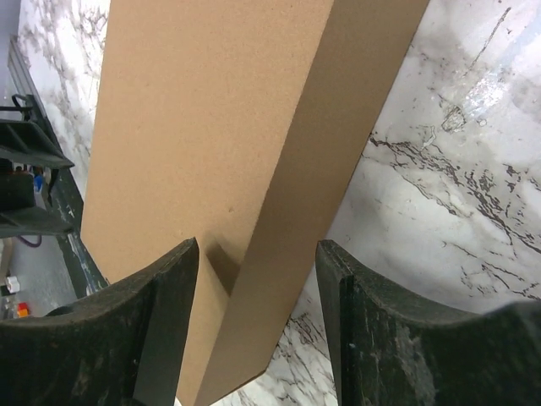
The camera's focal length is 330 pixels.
(1) In this image, which is closer: the spot at pixel x=383, y=270 or the spot at pixel x=265, y=110?
[A] the spot at pixel x=265, y=110
[B] the spot at pixel x=383, y=270
Solution: A
(2) What distance separates the spot at pixel x=336, y=250 from the spot at pixel x=239, y=211?
[A] 8.6 centimetres
[B] 4.3 centimetres
Solution: B
(3) Estimate how far from the lens the spot at pixel x=239, y=211 is.
[A] 6.7 centimetres
[B] 13.9 centimetres
Solution: B
